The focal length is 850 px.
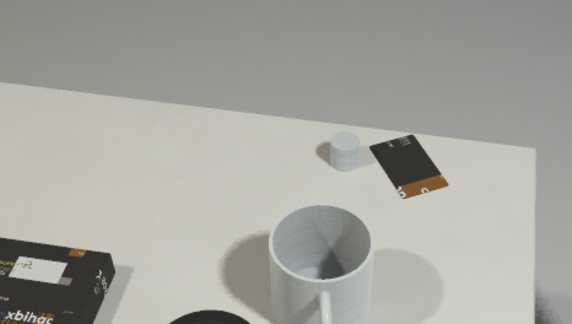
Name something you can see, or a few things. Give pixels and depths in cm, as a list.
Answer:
- cylinder (344, 151): 87.6 cm
- card (408, 166): 89.8 cm

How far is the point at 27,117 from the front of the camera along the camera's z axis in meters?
0.970

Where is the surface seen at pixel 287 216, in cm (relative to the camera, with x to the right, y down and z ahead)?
(0.2, 4.7, 73.2)

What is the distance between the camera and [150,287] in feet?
2.590

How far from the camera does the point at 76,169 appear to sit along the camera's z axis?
35.69 inches

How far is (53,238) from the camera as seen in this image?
0.837 m

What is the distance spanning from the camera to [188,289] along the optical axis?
78.7 centimetres

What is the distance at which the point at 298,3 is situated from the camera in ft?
7.549

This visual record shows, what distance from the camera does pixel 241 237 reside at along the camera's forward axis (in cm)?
83.2

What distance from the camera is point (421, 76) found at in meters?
2.062
